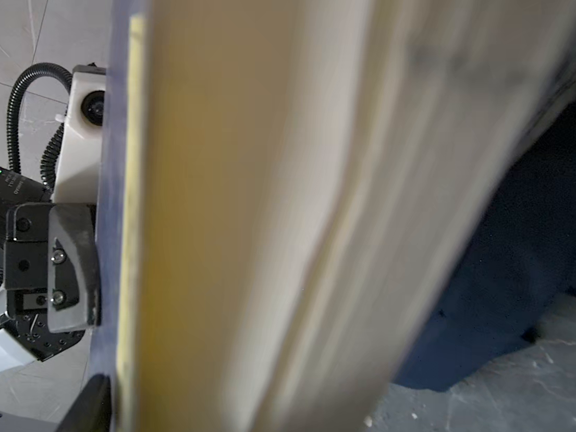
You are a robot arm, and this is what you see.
**closer to camera: the spot at pixel x=54, y=52 or the spot at pixel x=573, y=277?**
the spot at pixel x=573, y=277

**If I'm looking through this camera, how far away is the spot at pixel x=405, y=410? In cm, please.**
29.7 centimeters

**Measure how far the spot at pixel x=417, y=360 and the spot at pixel x=503, y=246 are from each other. In cm, please.**
8.0 centimeters

**Could you estimate how far the spot at pixel x=417, y=360 is from the camera? In cm, please.**
24.2 centimeters

